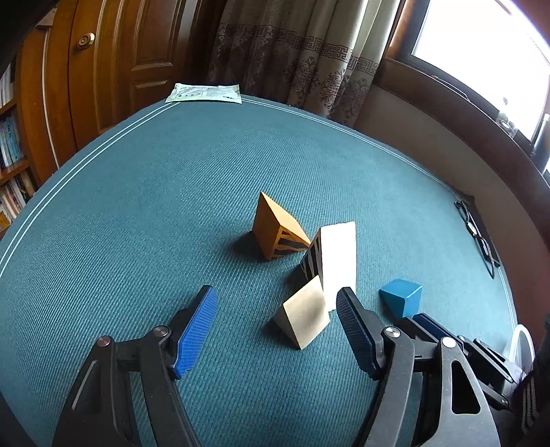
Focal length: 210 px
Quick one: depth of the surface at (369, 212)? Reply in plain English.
Around 217 mm.

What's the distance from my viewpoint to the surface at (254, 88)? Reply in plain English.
603 mm.

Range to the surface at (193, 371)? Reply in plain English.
Somewhere near 92 mm.

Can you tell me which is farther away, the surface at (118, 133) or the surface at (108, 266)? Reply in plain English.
The surface at (118, 133) is further.

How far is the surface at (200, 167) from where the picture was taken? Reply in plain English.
198 mm.

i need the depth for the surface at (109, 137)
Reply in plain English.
Around 203 mm.

